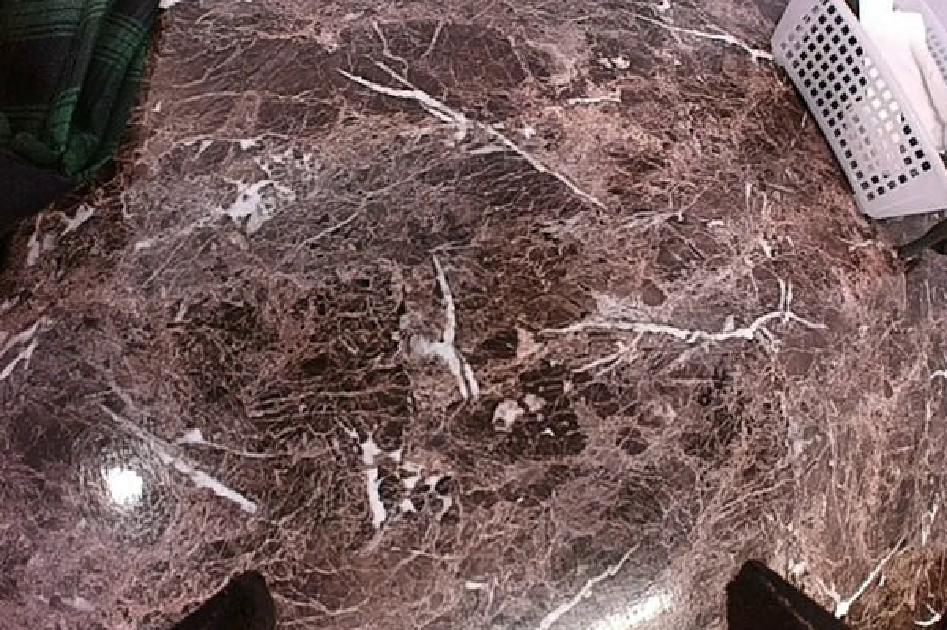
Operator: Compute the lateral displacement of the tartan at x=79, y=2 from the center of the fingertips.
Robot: left by 218 mm
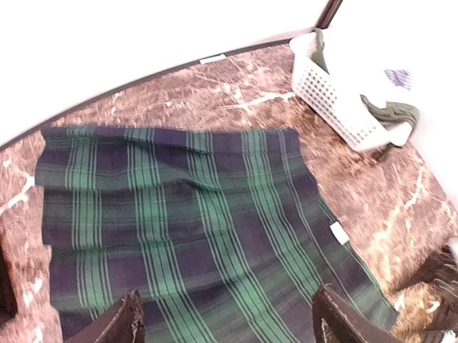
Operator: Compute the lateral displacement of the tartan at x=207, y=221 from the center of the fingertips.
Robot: left by 22 mm
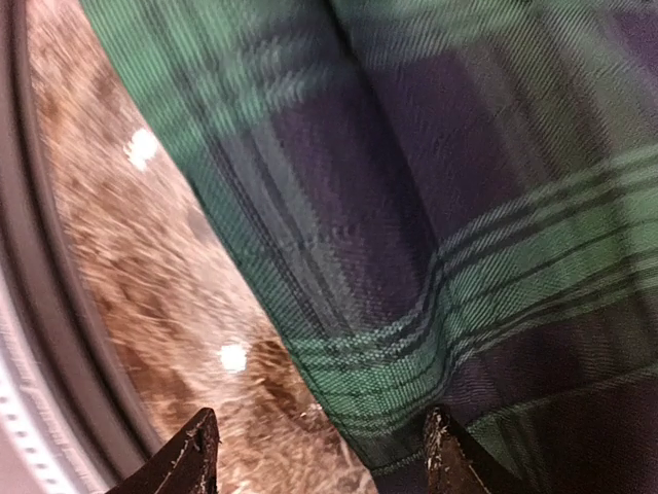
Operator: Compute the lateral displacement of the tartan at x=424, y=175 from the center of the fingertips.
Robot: right by 26 mm
